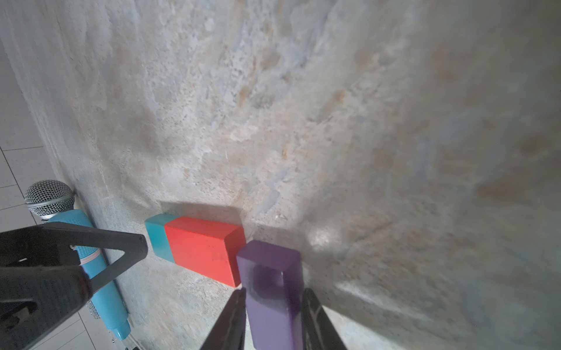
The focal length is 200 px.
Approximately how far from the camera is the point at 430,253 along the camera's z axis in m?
0.066

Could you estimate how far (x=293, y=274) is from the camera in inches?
3.55

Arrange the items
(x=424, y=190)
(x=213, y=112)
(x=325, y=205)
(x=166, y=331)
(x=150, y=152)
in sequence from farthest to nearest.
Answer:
(x=166, y=331)
(x=150, y=152)
(x=213, y=112)
(x=325, y=205)
(x=424, y=190)

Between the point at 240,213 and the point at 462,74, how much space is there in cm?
10.2

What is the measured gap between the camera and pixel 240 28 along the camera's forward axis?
0.268ft

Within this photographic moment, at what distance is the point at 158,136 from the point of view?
140 mm

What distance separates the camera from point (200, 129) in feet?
0.371

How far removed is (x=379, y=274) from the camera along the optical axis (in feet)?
0.258

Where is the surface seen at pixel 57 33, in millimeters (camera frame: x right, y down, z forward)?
(-203, -133, 185)

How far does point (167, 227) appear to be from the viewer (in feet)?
0.437

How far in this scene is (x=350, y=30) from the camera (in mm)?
61

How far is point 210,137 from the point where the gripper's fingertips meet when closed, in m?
0.084

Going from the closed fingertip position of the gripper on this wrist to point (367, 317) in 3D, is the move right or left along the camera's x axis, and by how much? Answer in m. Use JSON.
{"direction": "right", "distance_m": 0.042}

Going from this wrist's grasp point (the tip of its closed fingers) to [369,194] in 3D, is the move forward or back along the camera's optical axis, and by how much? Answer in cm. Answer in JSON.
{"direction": "back", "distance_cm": 2.3}

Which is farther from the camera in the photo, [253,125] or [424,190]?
[253,125]

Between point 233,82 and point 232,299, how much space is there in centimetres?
9.0

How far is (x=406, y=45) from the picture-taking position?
0.055 metres

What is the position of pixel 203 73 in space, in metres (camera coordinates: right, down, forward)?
(-0.035, -0.052, 0.100)

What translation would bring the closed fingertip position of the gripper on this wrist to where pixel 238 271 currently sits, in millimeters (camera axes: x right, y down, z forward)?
(-20, -5, 14)

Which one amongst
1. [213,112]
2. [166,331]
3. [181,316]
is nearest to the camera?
[213,112]

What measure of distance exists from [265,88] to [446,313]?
10.4 cm

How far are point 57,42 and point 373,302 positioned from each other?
0.326 m

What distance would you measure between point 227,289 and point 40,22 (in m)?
0.309

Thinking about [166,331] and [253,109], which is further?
[166,331]

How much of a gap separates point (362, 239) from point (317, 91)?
56 mm

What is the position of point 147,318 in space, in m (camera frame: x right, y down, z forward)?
(-0.192, 0.194, 0.302)
